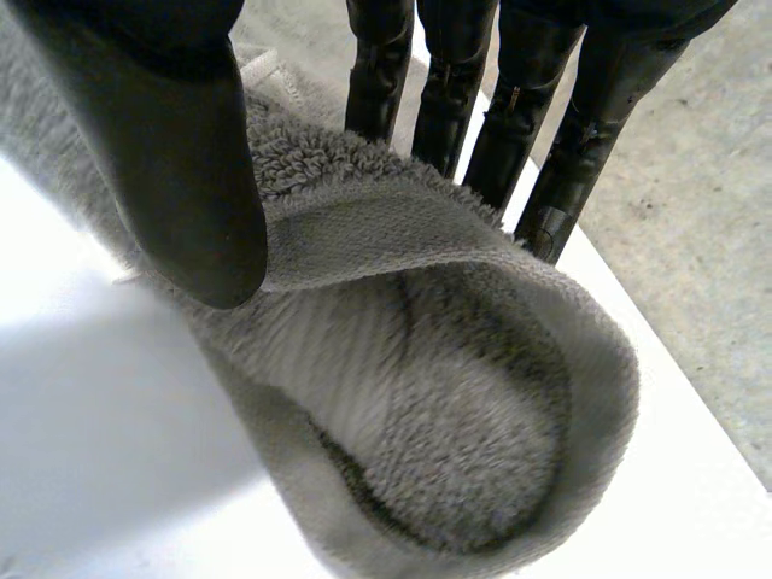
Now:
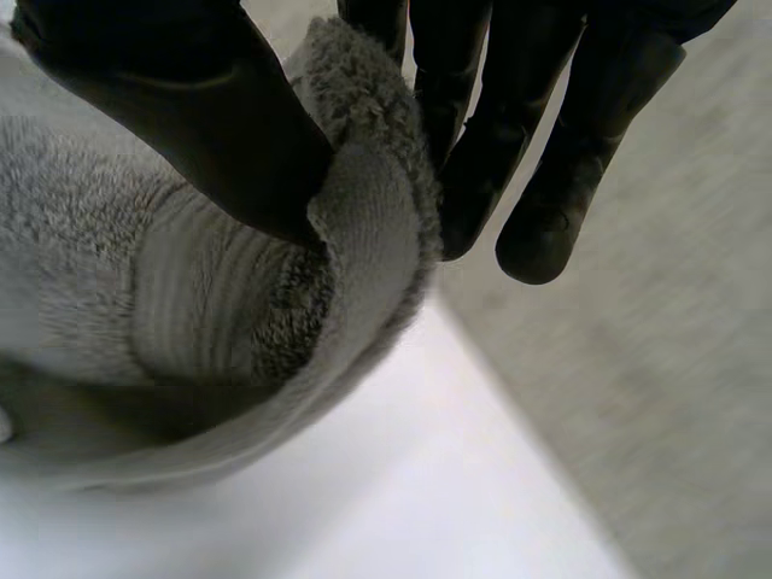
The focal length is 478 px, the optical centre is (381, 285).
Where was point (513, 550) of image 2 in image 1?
[694, 502]
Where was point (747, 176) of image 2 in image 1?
out of view
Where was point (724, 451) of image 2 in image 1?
out of view
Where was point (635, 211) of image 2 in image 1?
out of view
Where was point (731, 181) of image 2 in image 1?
out of view
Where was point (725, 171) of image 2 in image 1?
out of view
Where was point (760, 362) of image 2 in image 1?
out of view
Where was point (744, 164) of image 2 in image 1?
out of view
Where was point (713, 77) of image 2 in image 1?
out of view
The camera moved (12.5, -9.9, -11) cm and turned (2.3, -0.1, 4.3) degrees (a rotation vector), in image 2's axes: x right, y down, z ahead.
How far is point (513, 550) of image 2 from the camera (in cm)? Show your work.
Same point in image 1: (694, 502)
Lens distortion: small
Without the rotation = (694, 502) rotated by (-2.3, 0.1, -4.3) degrees = (717, 501)
Disparity in x = 717 - 513 = 204 px
Pixels from centre = 717 - 381 = 336 px
Depth = (focal length × move right - pixels from centre × move ahead) / disparity = (478 × 12.5 - 336 × (-11)) / 204 = (5975 - (-3696)) / 204 = 9671 / 204 = 47.4 cm
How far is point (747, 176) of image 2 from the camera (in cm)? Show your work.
Same point in image 1: out of view, so can't triangulate
Depth ≈ 50.3 cm
